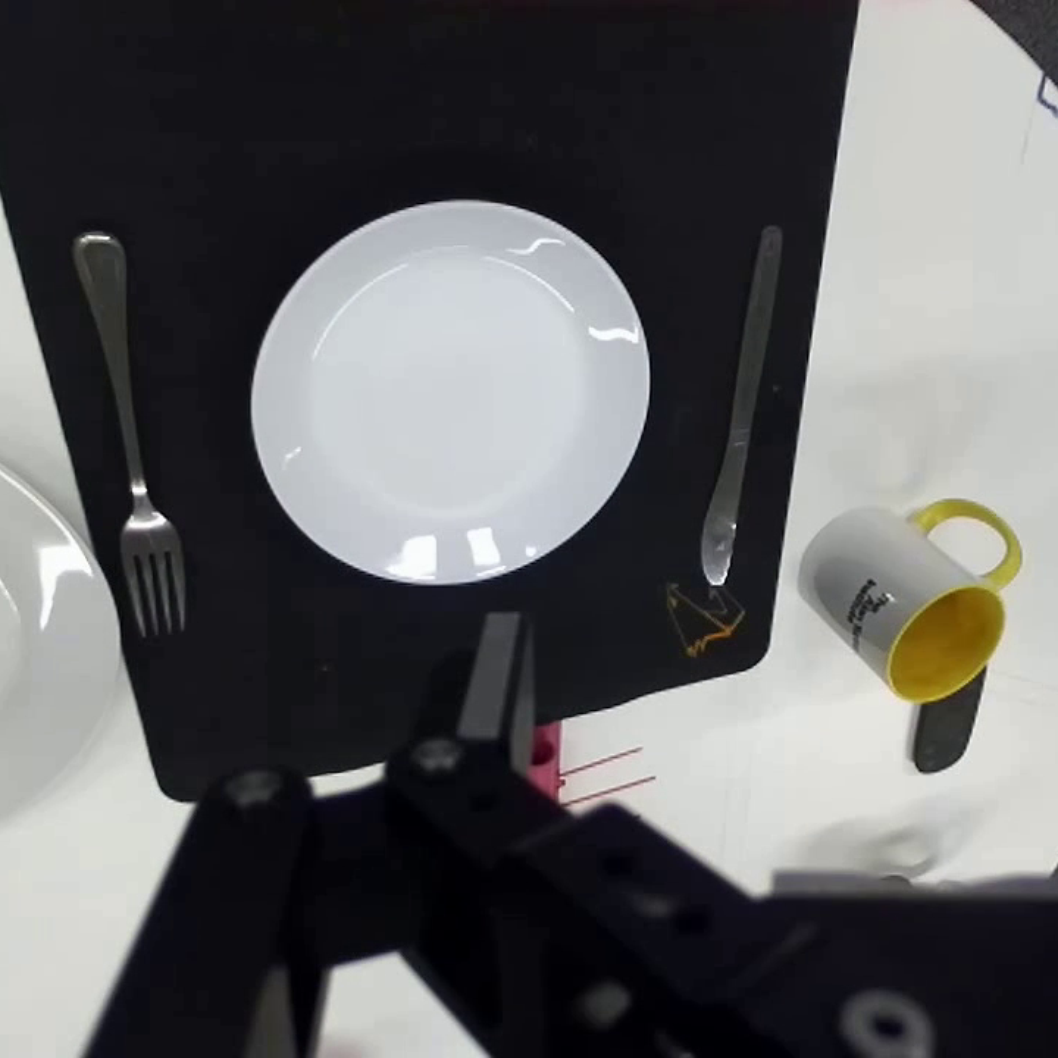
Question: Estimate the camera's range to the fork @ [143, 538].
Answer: 46.1 centimetres.

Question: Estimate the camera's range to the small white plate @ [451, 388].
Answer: 48.0 centimetres.

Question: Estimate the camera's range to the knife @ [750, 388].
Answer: 54.9 centimetres.

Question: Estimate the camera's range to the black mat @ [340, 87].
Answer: 40.4 centimetres.

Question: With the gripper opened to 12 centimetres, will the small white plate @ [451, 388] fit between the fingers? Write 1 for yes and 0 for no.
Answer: 0

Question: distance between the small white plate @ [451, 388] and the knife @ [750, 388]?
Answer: 16.8 centimetres.

